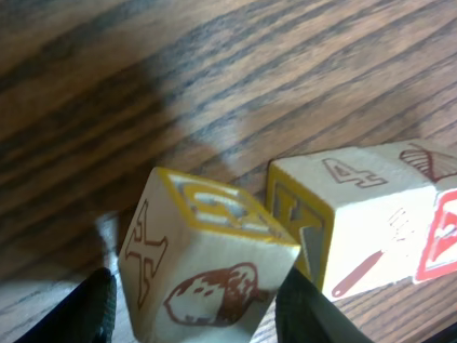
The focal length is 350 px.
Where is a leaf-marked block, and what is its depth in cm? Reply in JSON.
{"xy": [207, 255], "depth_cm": 7.1}
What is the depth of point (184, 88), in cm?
8.6
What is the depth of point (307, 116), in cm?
10.1
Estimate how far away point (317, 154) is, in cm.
10.5
